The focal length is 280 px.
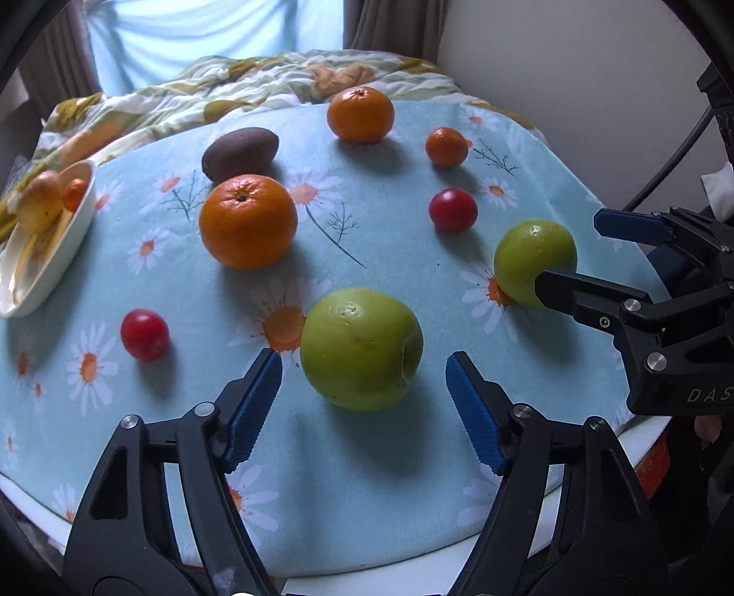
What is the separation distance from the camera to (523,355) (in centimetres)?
14.7

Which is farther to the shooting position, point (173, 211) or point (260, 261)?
point (173, 211)

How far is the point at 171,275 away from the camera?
0.158 meters

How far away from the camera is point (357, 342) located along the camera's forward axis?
9.8 centimetres

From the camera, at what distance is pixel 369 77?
2.337 feet

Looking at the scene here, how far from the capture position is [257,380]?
3.42 inches

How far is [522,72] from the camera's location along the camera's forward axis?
60.1 centimetres

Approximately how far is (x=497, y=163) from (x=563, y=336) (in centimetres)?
18.0

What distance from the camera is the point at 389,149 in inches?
9.32

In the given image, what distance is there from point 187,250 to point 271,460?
0.477 feet

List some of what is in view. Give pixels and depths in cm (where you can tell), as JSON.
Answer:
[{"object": "big green apple", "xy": [360, 349], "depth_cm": 9.7}, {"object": "white oval dish", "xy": [69, 248]}, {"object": "tangerine", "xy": [446, 147], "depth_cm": 20.6}, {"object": "brown fruit", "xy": [240, 154], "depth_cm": 18.0}]

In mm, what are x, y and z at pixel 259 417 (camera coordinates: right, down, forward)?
(-36, 47, 83)

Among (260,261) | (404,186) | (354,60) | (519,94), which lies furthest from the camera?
(354,60)

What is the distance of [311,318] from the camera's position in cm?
11.0

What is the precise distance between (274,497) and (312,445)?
0.117ft

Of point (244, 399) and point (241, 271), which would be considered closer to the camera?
point (244, 399)

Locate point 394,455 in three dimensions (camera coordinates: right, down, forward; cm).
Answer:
(1.4, 8.5, 11.7)

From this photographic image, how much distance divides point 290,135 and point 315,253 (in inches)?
5.72
